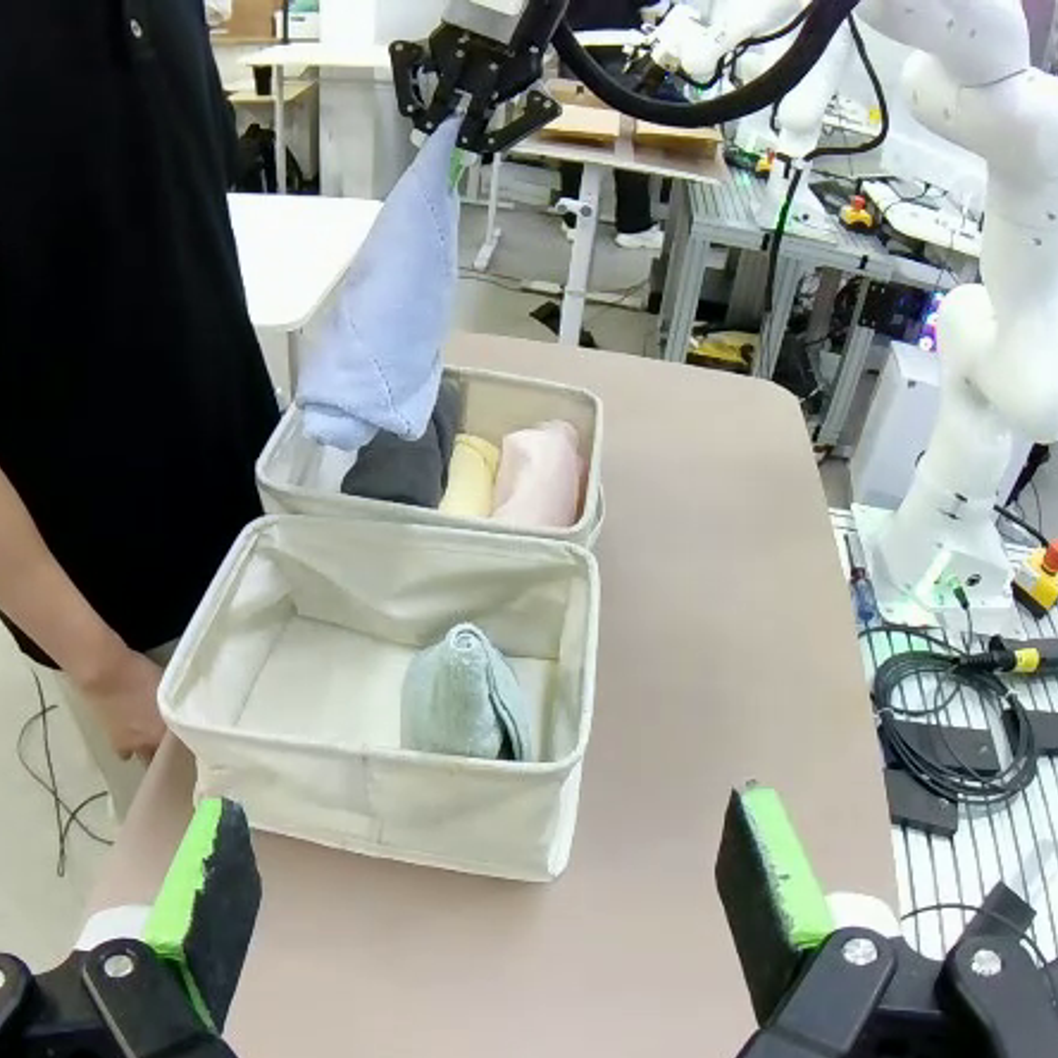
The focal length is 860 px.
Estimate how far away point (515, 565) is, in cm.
67.1
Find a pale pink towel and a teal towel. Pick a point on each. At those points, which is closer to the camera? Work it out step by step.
Pale pink towel: pixel (542, 470), depth ≈ 77.2 cm
Teal towel: pixel (461, 701), depth ≈ 51.7 cm
Depths: 51.7 < 77.2
Closer: teal towel
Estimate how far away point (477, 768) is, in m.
0.50
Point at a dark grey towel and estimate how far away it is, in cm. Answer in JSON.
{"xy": [399, 470], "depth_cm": 71.9}
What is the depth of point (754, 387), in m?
1.13
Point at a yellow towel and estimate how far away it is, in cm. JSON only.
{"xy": [473, 470], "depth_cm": 81.1}
